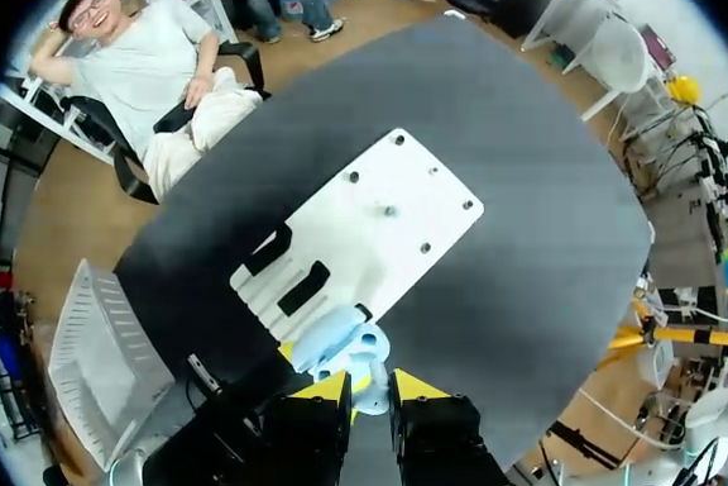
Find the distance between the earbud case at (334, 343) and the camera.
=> Maybe 14.3 centimetres.
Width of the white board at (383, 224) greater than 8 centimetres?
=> yes
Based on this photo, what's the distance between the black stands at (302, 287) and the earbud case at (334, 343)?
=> Roughly 14.7 centimetres.
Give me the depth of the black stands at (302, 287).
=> About 27.6 centimetres from the camera.
